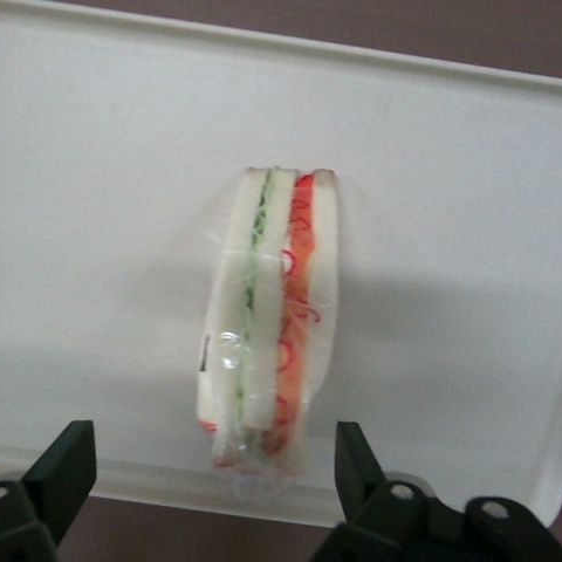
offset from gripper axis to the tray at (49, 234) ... left by 100 millimeters; up by 66 millimeters
